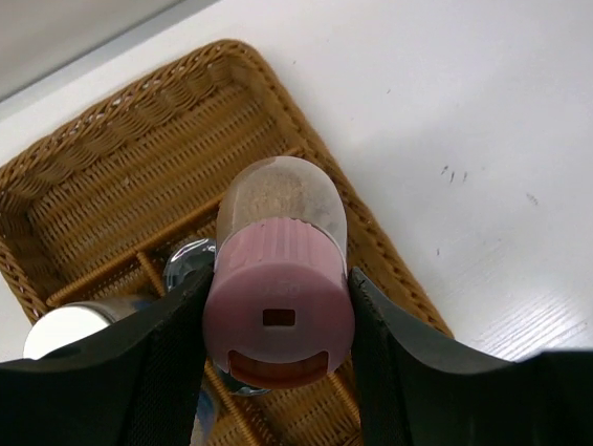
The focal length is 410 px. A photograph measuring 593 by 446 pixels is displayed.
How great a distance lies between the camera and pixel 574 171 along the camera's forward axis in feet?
1.443

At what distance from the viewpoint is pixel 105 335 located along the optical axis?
86 mm

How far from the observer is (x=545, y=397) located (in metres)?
0.032

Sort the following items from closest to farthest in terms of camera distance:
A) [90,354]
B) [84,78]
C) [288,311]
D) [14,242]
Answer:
1. [90,354]
2. [288,311]
3. [14,242]
4. [84,78]

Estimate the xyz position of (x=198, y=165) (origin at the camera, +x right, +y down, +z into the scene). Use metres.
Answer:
(-0.100, -0.059, 0.419)

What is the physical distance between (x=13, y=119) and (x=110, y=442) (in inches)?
18.65

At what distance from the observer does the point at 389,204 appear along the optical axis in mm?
429

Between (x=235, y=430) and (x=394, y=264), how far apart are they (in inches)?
8.66

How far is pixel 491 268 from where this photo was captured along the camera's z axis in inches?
16.74

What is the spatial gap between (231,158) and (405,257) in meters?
0.206

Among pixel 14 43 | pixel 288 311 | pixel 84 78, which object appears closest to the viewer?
pixel 288 311

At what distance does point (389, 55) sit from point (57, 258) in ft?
1.324

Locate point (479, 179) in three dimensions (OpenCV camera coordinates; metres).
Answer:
(0.194, -0.046, 0.435)

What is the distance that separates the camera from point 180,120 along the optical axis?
422mm

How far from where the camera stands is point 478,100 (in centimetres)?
44.5

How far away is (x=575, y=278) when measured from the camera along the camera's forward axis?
0.427 m

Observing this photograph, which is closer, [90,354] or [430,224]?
[90,354]

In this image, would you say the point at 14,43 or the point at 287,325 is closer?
the point at 287,325

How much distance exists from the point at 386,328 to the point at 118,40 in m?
0.467

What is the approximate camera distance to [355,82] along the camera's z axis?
17.45 inches

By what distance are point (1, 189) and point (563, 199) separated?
55.0 cm

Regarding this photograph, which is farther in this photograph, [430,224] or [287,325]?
[430,224]

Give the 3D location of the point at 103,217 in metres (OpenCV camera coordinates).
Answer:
(-0.193, -0.005, 0.408)
